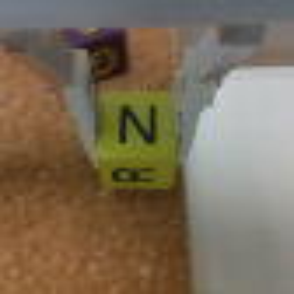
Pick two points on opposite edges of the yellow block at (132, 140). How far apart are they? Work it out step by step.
Physical size ≈ 3.5 cm
Edge pixels: (99, 140), (173, 140)
Size in pixels = 173 − 99 = 74 px
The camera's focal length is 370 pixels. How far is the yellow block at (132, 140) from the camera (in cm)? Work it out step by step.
Distance from the camera = focal length × physical size ÷ size in pixels = 370 × 3.5 ÷ 74 = 17.5 cm
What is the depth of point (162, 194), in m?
0.206
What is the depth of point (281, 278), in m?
0.179
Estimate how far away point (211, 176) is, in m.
0.210
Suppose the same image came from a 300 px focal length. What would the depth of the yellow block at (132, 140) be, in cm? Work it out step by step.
Distance from the camera = focal length × physical size ÷ size in pixels = 300 × 3.5 ÷ 74 = 14.2 cm
